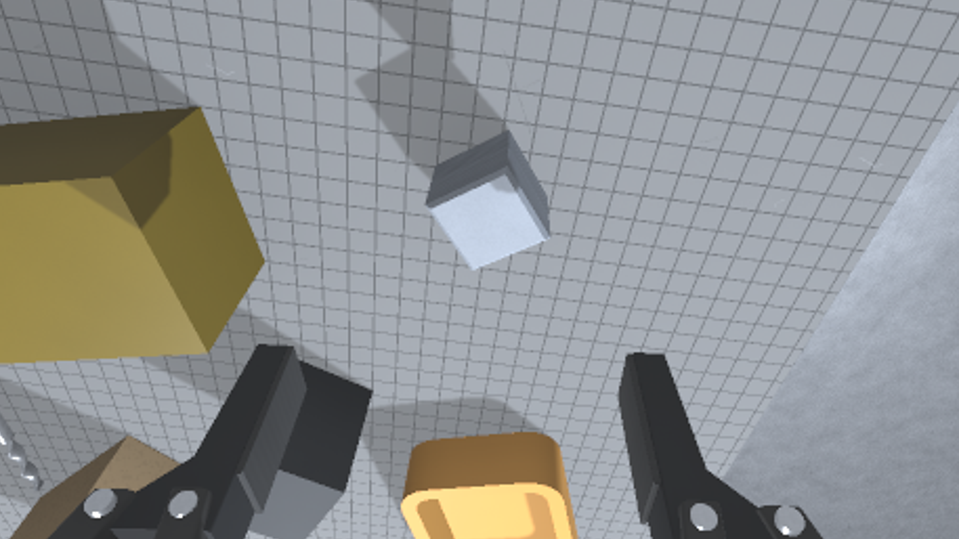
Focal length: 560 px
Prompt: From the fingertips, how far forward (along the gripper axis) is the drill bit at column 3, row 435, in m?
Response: 0.055 metres.

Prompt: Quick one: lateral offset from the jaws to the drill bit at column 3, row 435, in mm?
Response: Left 217 millimetres.

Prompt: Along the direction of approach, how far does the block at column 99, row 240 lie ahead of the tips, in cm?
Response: 2.1 centimetres.

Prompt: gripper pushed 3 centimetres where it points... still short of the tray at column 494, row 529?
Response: Yes.

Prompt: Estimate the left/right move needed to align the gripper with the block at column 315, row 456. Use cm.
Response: Left 5.7 centimetres.

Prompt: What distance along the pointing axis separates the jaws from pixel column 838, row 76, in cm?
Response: 6.4 centimetres.

